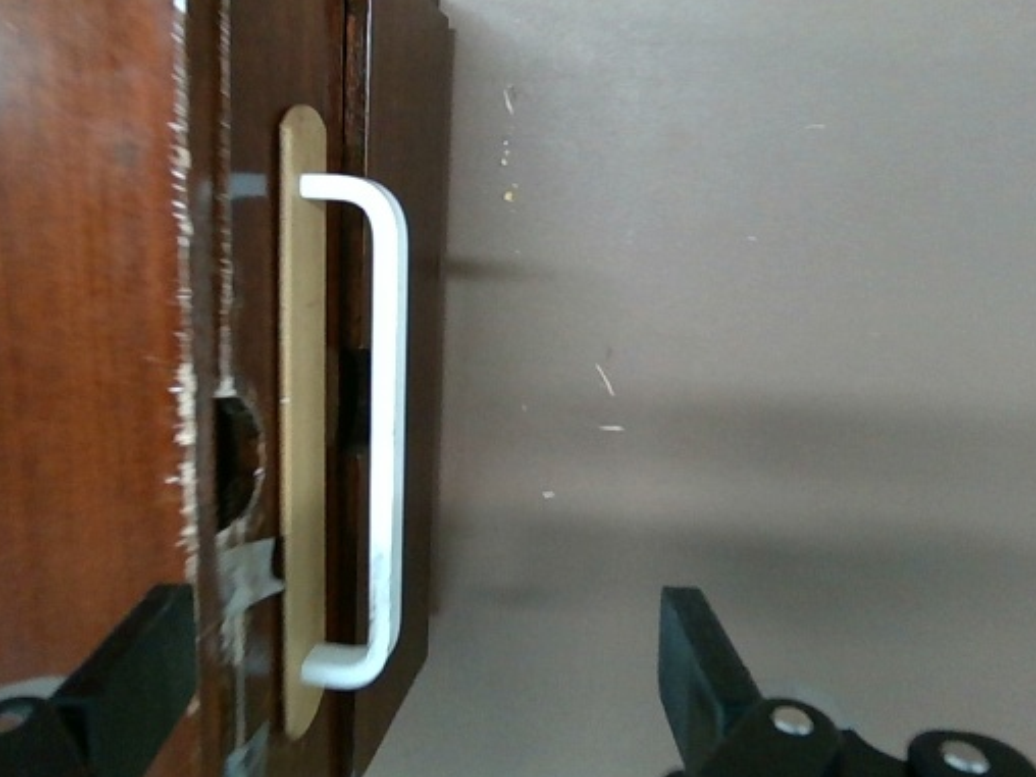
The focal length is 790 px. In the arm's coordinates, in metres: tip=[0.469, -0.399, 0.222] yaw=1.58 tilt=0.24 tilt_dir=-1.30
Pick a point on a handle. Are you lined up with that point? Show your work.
Handle: at (335, 665)
Going straight down, the gripper lands at: (567, 363)
Error right in the image ≈ -0.053 m
Error up in the image ≈ -0.063 m
Image right, in the arm's axes = (cos(yaw), sin(yaw)) = (cos(1.58), sin(1.58)) = (-0.009, 1.000)
Image up, in the arm's axes = (-sin(yaw), cos(yaw)) = (-1.000, -0.009)
Move = error right * image right + error up * image up = -0.053 * (-0.009, 1.000) + (-0.063) * (-1.000, -0.009) = (0.063, -0.052) m
New position = tip + move = (0.469, -0.399) + (0.063, -0.052) = (0.532, -0.451) m
Length of the move = sqrt(0.063^2 + (-0.052)^2) = 0.082 m
Lined up (within 0.02 m)? 0.082 >= 0.02, so no
